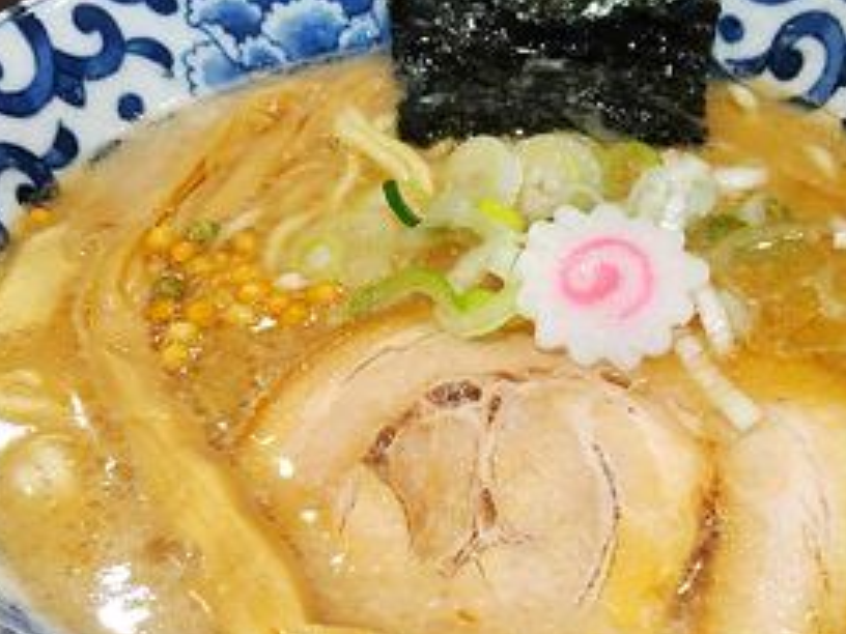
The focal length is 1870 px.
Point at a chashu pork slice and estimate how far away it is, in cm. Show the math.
Pixel: (489, 501)
Edge pixels: (265, 408), (682, 582)
Size in pixels = √((682 - 265)² + (582 - 408)²) = 452 px
Real size ≈ 8.6 cm
Distance = focal length · real size / size in pixels = 1870 · 8.6 / 452 = 35.6 cm
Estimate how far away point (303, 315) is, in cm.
40.3
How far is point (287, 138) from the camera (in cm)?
44.1
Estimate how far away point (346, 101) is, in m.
0.45
